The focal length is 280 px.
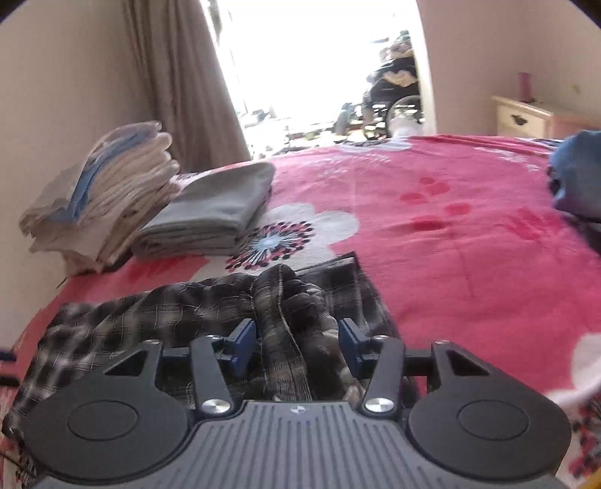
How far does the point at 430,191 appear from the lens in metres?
0.443

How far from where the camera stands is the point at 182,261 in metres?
0.427

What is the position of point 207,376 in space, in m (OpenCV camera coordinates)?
(-0.025, 0.031, 0.067)

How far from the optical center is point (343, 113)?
7.062ft

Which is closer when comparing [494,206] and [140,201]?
[494,206]

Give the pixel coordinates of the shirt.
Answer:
(293,301)

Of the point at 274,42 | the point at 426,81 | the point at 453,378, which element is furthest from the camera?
the point at 274,42

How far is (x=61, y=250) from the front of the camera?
0.405 metres

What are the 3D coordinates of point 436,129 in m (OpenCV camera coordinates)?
(0.812, -0.775, 1.404)

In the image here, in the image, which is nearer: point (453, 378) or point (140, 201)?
point (453, 378)

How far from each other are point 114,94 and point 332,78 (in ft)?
6.211

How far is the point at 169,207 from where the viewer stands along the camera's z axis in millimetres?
540

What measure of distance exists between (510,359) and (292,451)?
0.745 ft

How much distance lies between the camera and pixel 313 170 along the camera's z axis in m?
0.613

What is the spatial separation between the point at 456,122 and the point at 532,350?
1.606 metres

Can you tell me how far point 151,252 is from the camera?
0.453m

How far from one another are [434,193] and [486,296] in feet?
0.820

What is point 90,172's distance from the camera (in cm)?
38.7
